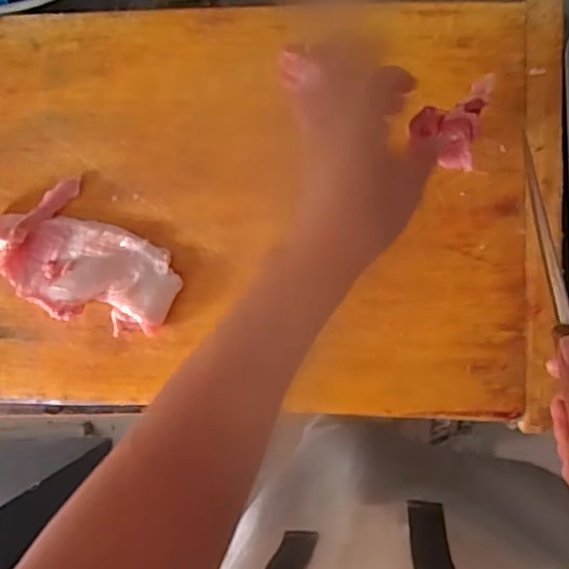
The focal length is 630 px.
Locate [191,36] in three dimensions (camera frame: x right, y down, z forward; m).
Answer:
(-0.083, -0.222, 0.556)

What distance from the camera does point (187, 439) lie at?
33.7cm

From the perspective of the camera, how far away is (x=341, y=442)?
0.828 metres

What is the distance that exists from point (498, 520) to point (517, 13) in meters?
0.485

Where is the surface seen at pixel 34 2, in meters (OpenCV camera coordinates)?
(-0.235, -0.266, 0.593)

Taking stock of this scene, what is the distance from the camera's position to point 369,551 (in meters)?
0.528

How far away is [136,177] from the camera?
0.574 metres

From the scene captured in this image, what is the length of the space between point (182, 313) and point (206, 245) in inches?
2.48

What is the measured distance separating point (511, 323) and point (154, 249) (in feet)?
1.022

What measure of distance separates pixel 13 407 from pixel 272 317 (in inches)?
15.24

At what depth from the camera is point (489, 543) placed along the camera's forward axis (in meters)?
0.586

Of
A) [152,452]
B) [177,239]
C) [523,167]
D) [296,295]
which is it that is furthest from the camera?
[177,239]

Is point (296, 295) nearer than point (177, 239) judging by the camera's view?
Yes

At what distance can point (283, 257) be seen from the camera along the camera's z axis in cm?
36.5

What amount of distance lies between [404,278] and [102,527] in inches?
12.17

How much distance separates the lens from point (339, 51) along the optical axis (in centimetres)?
52.6

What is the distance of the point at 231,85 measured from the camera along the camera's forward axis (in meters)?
0.552

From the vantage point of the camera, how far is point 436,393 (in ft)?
1.717

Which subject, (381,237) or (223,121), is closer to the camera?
(381,237)

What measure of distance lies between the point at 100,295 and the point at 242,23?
27.0 cm

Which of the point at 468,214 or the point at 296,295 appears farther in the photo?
the point at 468,214

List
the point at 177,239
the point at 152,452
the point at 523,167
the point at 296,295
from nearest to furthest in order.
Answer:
the point at 152,452 < the point at 296,295 < the point at 523,167 < the point at 177,239

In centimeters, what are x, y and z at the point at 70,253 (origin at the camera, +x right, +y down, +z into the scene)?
(-19.1, -2.9, 57.6)
